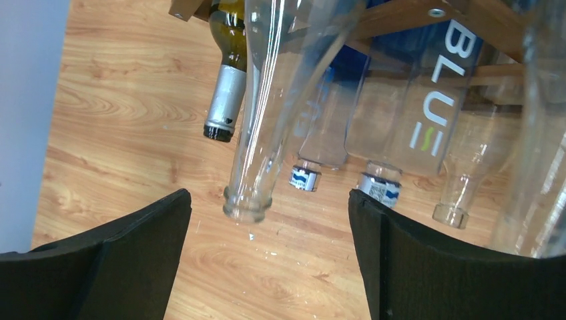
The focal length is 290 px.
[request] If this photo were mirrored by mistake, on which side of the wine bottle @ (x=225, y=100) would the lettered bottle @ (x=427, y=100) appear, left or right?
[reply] Left.
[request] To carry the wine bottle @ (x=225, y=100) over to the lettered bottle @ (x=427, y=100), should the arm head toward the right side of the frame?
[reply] Yes.
